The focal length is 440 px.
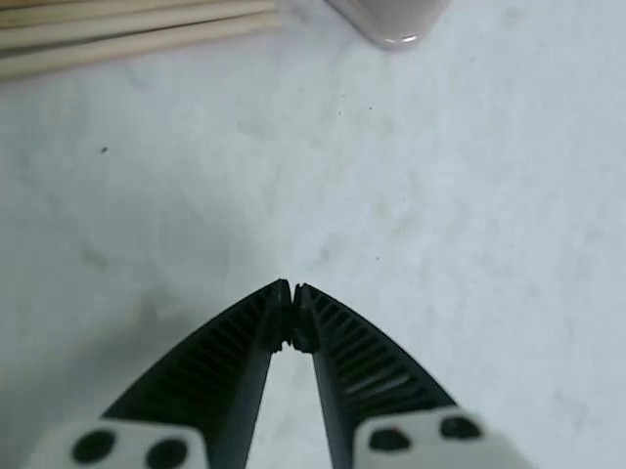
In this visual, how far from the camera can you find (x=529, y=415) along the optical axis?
18.6cm

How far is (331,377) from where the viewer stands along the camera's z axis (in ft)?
0.310

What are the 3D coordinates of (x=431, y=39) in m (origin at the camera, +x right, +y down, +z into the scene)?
(0.048, -0.086, 0.194)

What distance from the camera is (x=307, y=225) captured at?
16.1 cm

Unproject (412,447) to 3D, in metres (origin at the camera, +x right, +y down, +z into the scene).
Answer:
(0.015, 0.034, 0.071)

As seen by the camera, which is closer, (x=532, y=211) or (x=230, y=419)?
(x=230, y=419)

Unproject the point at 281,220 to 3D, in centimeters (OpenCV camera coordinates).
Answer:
(-1.4, -0.5, 15.7)

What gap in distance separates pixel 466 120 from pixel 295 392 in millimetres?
134

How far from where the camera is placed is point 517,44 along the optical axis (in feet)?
0.698

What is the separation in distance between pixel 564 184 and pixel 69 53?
21.0 cm

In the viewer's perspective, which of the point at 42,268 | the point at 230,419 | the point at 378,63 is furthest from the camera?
the point at 378,63

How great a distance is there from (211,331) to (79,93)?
0.295 ft

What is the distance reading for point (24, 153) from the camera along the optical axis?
0.132 meters

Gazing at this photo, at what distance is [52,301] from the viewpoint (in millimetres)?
129

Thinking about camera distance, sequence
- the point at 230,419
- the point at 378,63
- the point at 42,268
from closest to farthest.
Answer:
the point at 230,419 → the point at 42,268 → the point at 378,63

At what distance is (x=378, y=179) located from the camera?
0.571 ft

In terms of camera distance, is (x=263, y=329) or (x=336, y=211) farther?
(x=336, y=211)

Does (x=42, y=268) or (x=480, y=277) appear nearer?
(x=42, y=268)

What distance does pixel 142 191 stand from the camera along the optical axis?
142 millimetres

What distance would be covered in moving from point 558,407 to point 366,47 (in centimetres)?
17.4

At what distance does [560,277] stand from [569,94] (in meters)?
0.093

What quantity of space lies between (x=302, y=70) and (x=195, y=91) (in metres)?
0.042

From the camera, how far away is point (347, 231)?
0.166m
